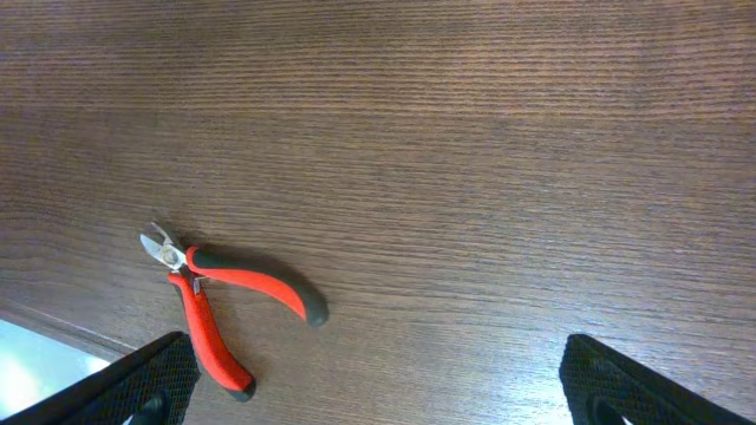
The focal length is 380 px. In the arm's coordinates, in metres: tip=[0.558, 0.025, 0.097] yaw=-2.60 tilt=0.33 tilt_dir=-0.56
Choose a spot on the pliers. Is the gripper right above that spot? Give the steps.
Pliers: at (193, 263)
Spot straight below the gripper: (406, 253)
Gap right in the image ~ -0.111 m
Gap up in the image ~ -0.009 m
Image right, in the arm's axes = (cos(yaw), sin(yaw)) = (cos(-2.60), sin(-2.60)) = (-0.857, -0.516)
Image up, in the arm's axes = (-sin(yaw), cos(yaw)) = (0.516, -0.857)
Move = gap right * image right + gap up * image up = -0.111 * (-0.857, -0.516) + (-0.009) * (0.516, -0.857) = (0.090, 0.065) m
Target = tip + move = (0.558, 0.025) + (0.090, 0.065) = (0.648, 0.090) m
Length of the move = sqrt(0.090**2 + 0.065**2) = 0.111 m
Lined up (within 0.02 m)? 0.111 >= 0.02, so no
